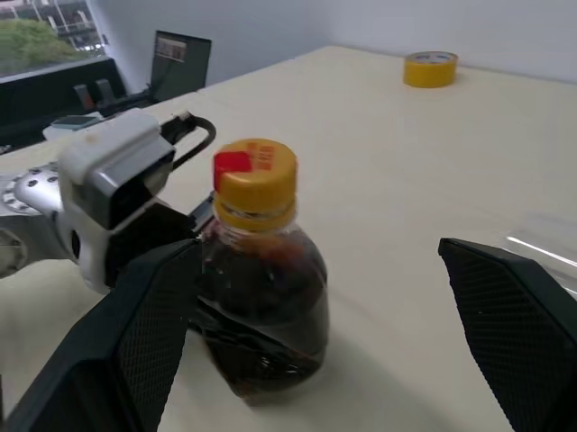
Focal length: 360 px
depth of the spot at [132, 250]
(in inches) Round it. 7
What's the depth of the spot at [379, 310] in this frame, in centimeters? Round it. 27
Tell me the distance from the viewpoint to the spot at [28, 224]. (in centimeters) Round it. 22
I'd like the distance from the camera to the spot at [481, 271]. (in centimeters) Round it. 8
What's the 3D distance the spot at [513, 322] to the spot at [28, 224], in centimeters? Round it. 26
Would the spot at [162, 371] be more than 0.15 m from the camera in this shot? Nope.
